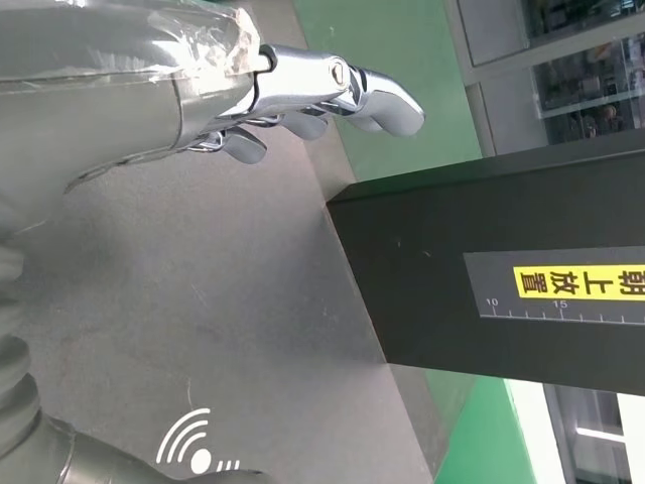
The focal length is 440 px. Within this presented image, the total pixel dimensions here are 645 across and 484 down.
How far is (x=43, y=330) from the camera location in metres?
0.162

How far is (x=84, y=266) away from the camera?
176 mm

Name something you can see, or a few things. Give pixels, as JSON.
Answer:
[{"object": "yellow label", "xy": [621, 283]}]

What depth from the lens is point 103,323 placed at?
0.181 m

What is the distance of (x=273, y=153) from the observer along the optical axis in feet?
0.890

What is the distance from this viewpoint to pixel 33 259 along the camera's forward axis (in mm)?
160

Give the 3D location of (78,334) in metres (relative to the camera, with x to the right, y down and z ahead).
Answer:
(-0.099, 0.037, 0.172)

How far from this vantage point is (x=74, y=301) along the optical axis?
171 millimetres

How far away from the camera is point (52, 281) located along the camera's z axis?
16.6cm

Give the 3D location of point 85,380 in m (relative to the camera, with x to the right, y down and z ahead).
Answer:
(-0.096, 0.056, 0.173)

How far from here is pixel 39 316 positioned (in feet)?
0.528

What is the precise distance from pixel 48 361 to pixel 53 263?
38mm
